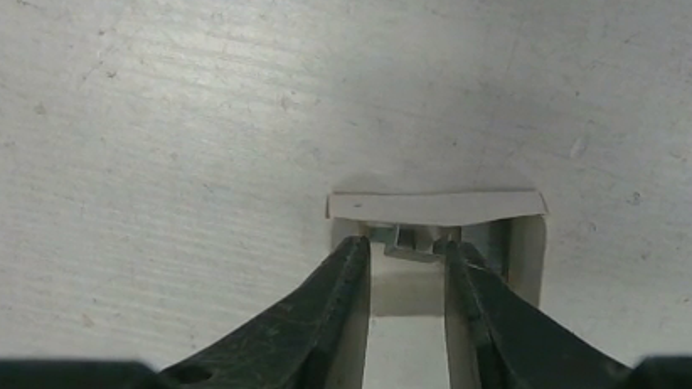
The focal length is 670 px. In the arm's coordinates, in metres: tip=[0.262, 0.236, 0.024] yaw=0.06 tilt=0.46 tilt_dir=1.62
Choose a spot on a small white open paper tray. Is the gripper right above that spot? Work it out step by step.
Small white open paper tray: pixel (440, 204)
Where the gripper would land: (406, 216)
Offset right in the image ≈ 0.008 m
Offset up in the image ≈ 0.003 m
Image right, in the arm's axes = (cos(yaw), sin(yaw)) = (cos(0.06), sin(0.06)) = (0.998, 0.060)
Image up, in the arm's axes = (-sin(yaw), cos(yaw)) = (-0.060, 0.998)
Move = offset right · image right + offset up · image up = 0.008 · (0.998, 0.060) + 0.003 · (-0.060, 0.998) = (0.008, 0.003) m
New position = tip + move = (0.262, 0.236) + (0.008, 0.003) = (0.270, 0.239) m
Distance to move = √(0.008² + 0.003²) = 0.009 m
Lined up (within 0.02 m)? 0.009 < 0.02, so yes
